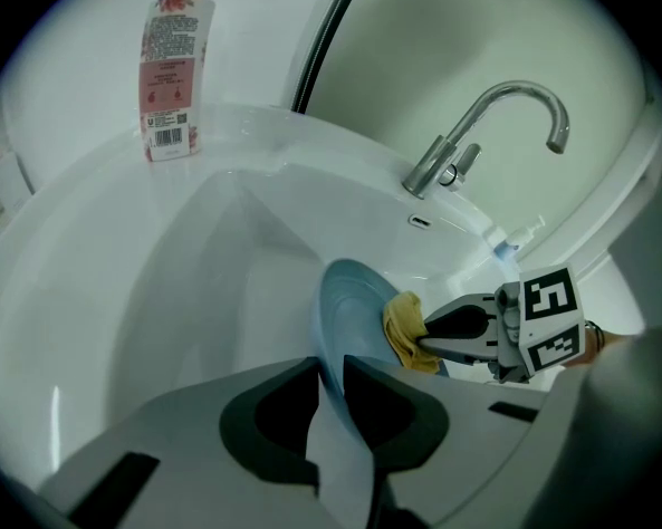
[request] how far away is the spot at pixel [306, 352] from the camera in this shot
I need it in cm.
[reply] approximately 19.4 cm
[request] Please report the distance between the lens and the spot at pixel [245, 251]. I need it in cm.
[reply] approximately 21.4 cm
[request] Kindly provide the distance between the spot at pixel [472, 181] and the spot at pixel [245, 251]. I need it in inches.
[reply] approximately 26.7 in
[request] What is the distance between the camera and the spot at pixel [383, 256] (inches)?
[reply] approximately 11.6 in
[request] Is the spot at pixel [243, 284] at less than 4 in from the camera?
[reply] no
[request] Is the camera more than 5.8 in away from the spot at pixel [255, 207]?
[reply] yes
